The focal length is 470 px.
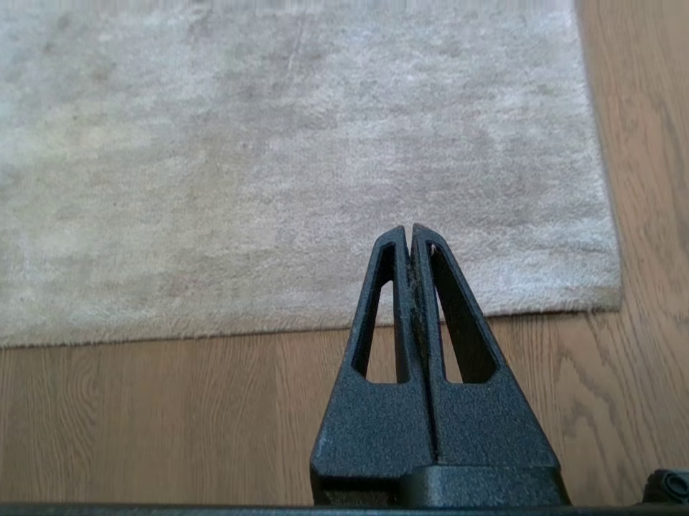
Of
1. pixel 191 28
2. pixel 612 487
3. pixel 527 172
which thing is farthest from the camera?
pixel 191 28

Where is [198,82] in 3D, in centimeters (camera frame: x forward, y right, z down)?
(78.5, -24.3, -29.1)

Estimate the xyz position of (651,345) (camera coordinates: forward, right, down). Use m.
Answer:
(0.610, 0.421, 0.121)

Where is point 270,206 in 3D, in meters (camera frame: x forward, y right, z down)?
(0.717, -0.113, -0.077)

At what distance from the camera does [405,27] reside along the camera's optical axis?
771mm

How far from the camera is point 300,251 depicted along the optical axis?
2.274 ft

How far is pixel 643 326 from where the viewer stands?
618 mm

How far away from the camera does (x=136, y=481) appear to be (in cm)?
65.1

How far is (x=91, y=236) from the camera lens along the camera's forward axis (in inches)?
28.99

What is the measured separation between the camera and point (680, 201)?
0.655 metres

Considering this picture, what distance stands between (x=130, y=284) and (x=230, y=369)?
20.3 cm

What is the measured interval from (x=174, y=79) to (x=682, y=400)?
0.906 m

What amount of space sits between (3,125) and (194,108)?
12.91 inches

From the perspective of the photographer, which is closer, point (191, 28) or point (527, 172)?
point (527, 172)

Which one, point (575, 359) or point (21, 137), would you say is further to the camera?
point (21, 137)

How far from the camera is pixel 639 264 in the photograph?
2.099 ft

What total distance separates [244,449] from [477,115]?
1.979 ft

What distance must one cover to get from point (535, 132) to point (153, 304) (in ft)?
2.080

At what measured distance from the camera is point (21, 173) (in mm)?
776

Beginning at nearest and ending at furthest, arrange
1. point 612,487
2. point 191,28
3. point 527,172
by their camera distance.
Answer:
point 612,487 → point 527,172 → point 191,28

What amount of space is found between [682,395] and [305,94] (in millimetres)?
704

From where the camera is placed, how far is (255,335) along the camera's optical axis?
680 mm

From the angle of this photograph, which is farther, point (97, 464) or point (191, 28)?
point (191, 28)
